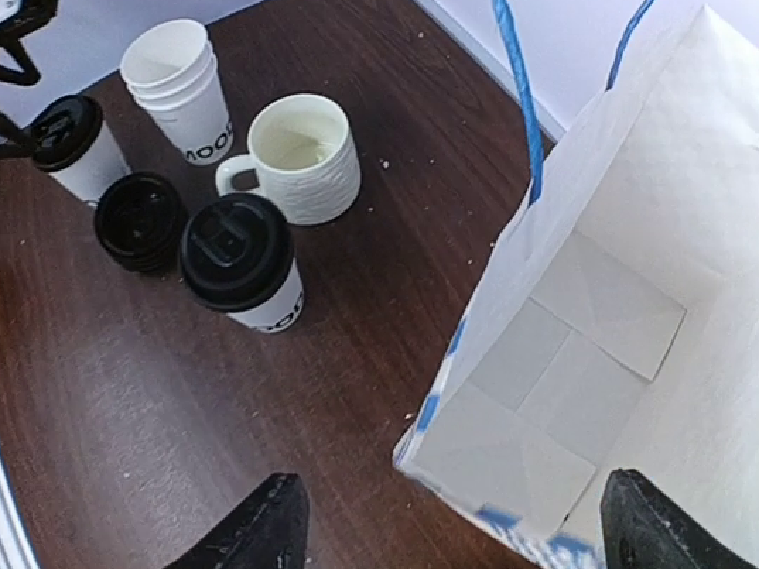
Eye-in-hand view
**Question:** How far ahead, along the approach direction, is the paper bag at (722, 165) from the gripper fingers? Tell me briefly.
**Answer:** 23.1cm more.

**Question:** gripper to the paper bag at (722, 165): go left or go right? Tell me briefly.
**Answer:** Confirmed: right.

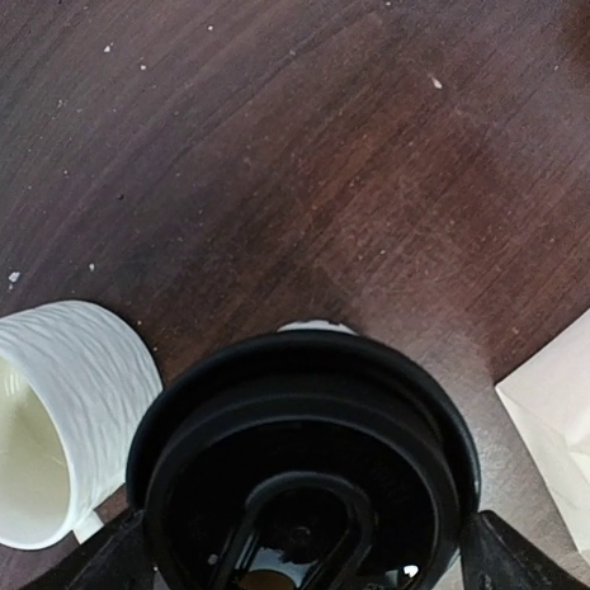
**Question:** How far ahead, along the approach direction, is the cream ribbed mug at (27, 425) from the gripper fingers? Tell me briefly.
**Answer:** 9.7cm more.

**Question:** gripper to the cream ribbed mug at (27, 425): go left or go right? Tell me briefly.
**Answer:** Confirmed: left.

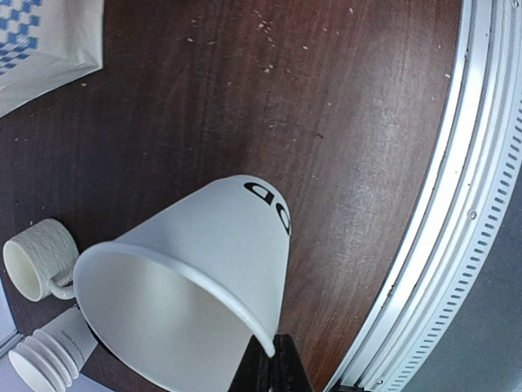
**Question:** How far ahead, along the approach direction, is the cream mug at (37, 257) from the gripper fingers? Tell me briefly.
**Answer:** 14.2cm more.

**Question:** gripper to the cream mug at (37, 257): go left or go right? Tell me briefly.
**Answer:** Confirmed: left.

